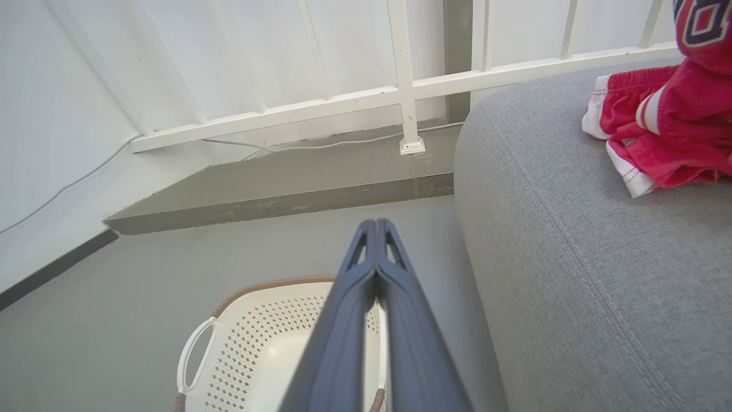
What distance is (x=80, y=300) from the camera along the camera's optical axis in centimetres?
73.6

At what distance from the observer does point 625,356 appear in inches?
6.37

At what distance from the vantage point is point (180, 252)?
2.610 ft

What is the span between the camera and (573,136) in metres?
0.279

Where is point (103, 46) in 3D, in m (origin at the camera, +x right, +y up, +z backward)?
(-0.685, 0.417, -0.687)

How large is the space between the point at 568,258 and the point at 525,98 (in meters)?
0.245

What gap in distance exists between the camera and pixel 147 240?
87.3 cm

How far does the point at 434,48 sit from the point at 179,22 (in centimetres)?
76.8

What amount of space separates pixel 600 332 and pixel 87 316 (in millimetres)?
1029

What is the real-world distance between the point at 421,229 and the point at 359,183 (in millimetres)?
200

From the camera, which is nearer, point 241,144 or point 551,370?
point 551,370

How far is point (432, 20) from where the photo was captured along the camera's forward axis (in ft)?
2.582

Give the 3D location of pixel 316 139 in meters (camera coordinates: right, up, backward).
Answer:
(-0.176, 0.235, -0.991)

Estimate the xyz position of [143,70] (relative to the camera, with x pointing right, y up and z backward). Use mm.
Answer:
(-636, 390, -771)

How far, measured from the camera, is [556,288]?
0.216m

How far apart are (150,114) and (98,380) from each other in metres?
0.700

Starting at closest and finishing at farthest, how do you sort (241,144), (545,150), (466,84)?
(545,150), (466,84), (241,144)

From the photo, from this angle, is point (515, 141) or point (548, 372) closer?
point (548, 372)

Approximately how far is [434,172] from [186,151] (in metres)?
0.826

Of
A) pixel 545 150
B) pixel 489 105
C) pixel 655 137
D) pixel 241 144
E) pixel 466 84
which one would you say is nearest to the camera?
pixel 655 137

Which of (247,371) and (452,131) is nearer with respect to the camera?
(247,371)

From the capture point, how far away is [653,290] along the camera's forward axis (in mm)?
167

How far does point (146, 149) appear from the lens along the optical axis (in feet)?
2.729
